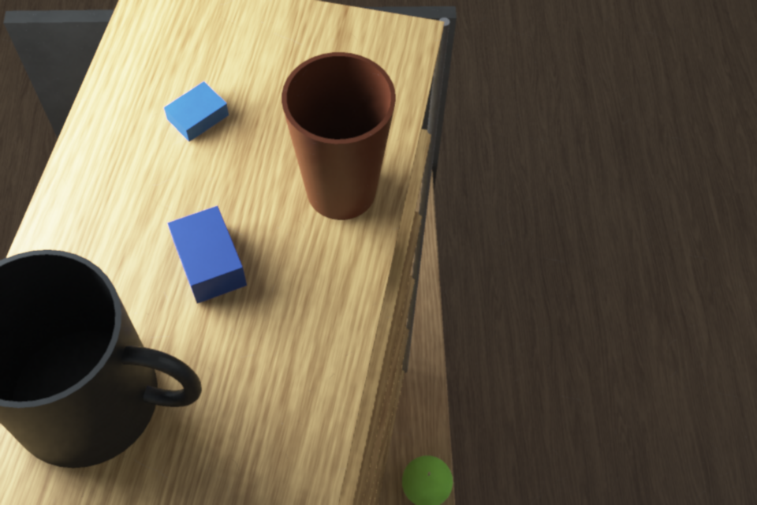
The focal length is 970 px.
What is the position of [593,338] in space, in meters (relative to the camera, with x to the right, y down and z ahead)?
(0.535, 0.215, 2.422)

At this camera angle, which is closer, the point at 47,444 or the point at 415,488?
the point at 47,444

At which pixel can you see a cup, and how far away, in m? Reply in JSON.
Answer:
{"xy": [339, 112], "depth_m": 0.630}

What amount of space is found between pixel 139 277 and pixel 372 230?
15.5 centimetres

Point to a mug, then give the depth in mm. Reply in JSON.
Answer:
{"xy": [63, 349], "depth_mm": 601}

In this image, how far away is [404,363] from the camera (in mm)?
1332

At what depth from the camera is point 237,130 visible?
687 mm

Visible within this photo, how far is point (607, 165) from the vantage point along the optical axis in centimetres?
267.2

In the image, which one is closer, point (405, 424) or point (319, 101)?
point (319, 101)

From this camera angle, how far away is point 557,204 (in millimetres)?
2608

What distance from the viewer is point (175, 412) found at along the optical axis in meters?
0.587

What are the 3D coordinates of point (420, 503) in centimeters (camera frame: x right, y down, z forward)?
(5.4, 31.9, 123.7)

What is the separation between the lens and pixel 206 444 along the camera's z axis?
1.897ft

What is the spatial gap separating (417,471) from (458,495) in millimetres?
1039

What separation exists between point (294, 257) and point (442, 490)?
0.678 meters

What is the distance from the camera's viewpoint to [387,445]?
1.305m

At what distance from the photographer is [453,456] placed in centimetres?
227.3

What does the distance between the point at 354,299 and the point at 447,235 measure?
1942 mm

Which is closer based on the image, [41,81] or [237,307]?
[237,307]
